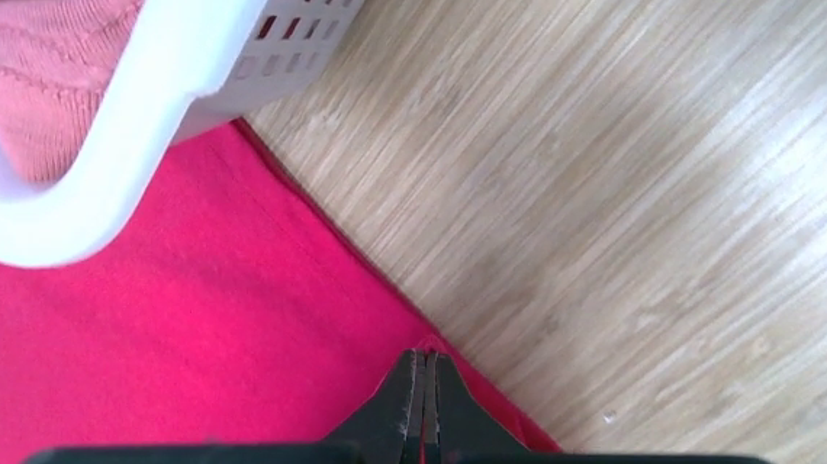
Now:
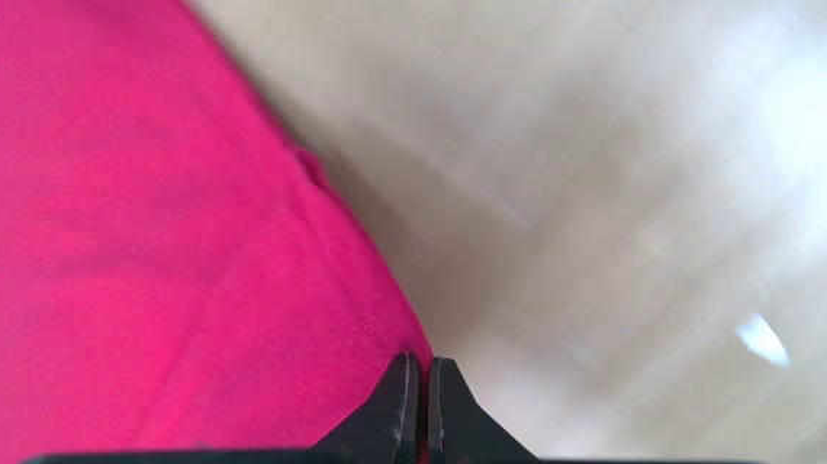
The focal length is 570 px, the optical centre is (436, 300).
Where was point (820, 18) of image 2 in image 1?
out of view
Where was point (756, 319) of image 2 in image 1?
out of view
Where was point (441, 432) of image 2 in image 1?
on the gripper
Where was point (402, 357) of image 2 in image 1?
on the gripper
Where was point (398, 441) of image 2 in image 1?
on the gripper
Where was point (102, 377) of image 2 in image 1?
out of view
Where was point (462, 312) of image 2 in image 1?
out of view
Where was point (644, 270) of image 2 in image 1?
out of view
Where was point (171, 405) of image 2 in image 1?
out of view
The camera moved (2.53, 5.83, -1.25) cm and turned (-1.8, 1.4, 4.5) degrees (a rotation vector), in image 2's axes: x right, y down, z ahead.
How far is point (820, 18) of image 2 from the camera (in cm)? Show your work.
Same point in image 1: out of view, so can't triangulate
Estimated depth: about 15.4 cm
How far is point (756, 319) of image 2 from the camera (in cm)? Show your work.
Same point in image 1: out of view, so can't triangulate
Estimated depth: about 18.3 cm
